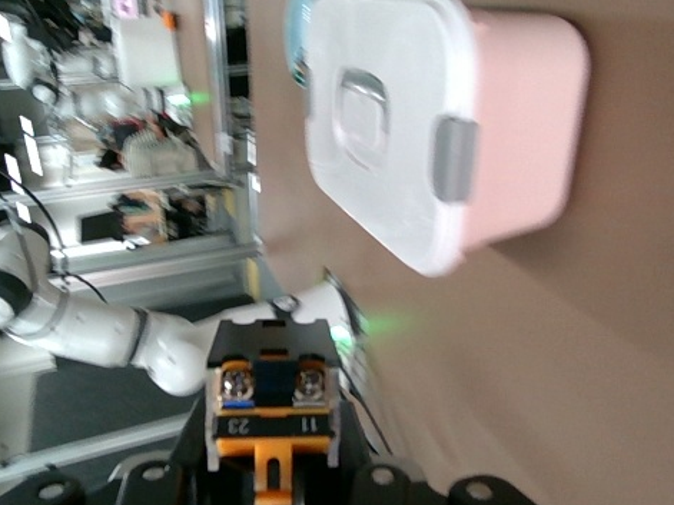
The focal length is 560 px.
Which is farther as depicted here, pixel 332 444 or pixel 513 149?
pixel 513 149

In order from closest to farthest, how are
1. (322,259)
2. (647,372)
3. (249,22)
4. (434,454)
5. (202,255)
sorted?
(647,372)
(434,454)
(322,259)
(249,22)
(202,255)

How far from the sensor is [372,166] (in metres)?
0.544

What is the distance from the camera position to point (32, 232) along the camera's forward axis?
85.0 centimetres

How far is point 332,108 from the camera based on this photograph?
0.614 metres

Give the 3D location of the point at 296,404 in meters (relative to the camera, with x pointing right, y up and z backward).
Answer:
(-0.009, -0.035, -0.130)

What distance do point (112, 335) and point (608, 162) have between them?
815 millimetres

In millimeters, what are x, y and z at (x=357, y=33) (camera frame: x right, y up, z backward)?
(19, 209, -521)

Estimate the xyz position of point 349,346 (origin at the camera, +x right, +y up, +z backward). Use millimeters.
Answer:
(25, -189, -1126)

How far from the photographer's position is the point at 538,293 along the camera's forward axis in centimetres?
58.8

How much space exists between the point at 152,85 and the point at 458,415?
256.0 centimetres

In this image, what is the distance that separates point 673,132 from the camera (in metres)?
0.416

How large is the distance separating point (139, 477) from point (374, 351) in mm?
937

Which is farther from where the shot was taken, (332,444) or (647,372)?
(647,372)

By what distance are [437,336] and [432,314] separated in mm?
33

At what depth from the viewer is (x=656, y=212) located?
44.2cm

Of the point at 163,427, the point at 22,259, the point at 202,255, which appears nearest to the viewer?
the point at 22,259

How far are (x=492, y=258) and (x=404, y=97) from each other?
265 millimetres

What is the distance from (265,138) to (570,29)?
111.6cm

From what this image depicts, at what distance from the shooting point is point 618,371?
0.506 meters

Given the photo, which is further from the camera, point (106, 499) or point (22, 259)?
point (22, 259)

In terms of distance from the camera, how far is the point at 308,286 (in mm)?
1364

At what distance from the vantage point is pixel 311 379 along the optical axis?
13.4 cm
